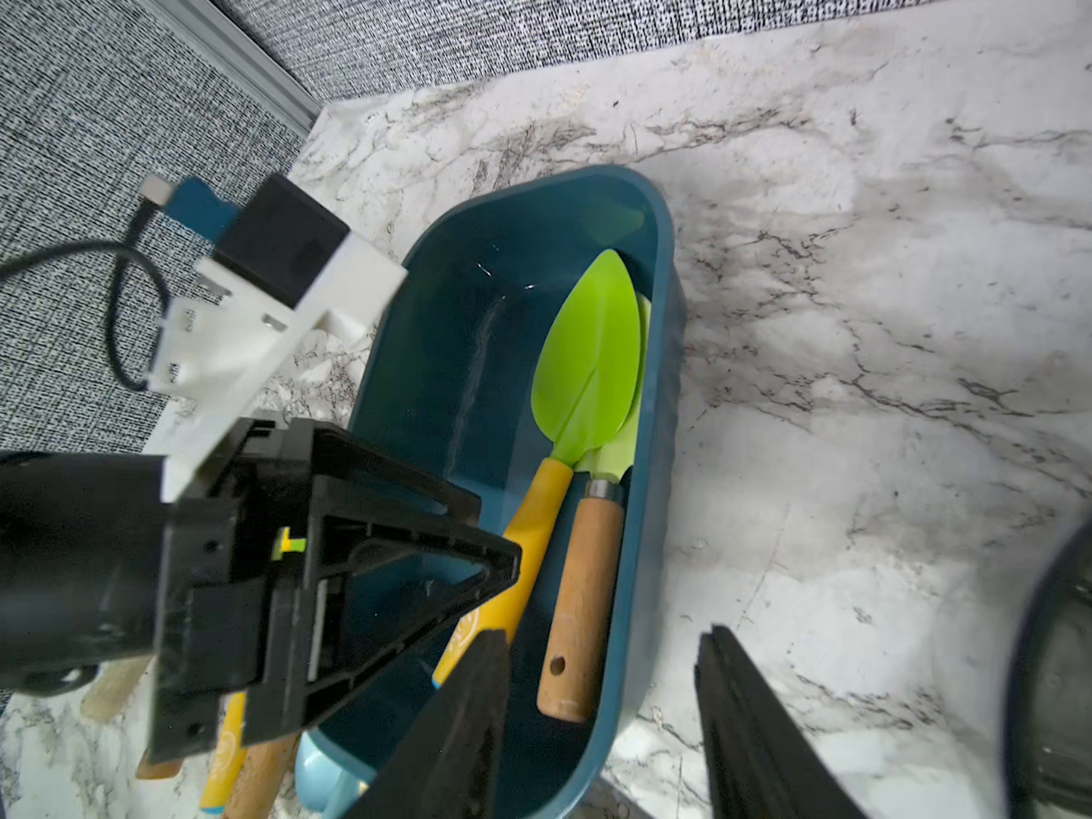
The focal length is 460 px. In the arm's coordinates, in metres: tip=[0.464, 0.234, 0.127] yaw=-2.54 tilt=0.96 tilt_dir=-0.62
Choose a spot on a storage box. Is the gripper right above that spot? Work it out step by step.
Storage box: at (417, 355)
Going straight down, the gripper lands at: (720, 638)
Gap right in the picture ≈ -0.148 m
Gap up in the picture ≈ 0.132 m
Picture right, in the arm's axes = (cos(yaw), sin(yaw)) = (cos(-2.54), sin(-2.54)) = (-0.824, -0.566)
Picture up, in the arm's axes = (-sin(yaw), cos(yaw)) = (0.566, -0.824)
Move = gap right · picture right + gap up · picture up = -0.148 · (-0.824, -0.566) + 0.132 · (0.566, -0.824) = (0.197, -0.025) m
Target = tip + move = (0.464, 0.234) + (0.197, -0.025) = (0.661, 0.209) m
Distance to move = √(0.197² + (-0.025)²) = 0.199 m
Lined up (within 0.02 m)? 0.199 ≥ 0.02, so no
